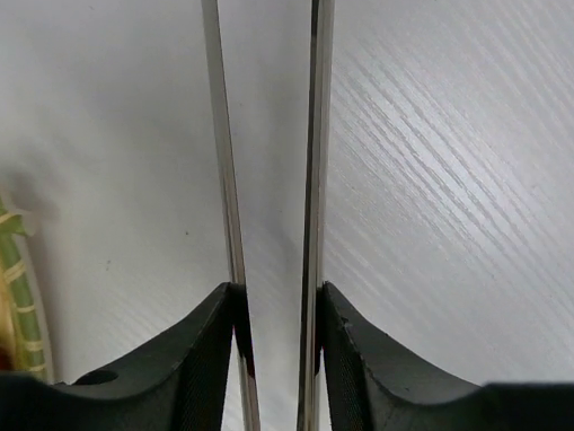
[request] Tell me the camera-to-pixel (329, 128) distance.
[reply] Pixel (329, 128) sits about 16.5 cm away.
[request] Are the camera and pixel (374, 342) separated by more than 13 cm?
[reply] No.
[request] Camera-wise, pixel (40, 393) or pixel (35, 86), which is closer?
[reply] Pixel (40, 393), it seems.
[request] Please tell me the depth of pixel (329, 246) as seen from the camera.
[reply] Pixel (329, 246) sits about 17.4 cm away.
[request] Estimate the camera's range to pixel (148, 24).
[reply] About 16.0 cm.
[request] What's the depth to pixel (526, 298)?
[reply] 17.5 cm.
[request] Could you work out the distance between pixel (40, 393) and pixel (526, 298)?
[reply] It's about 18.3 cm.
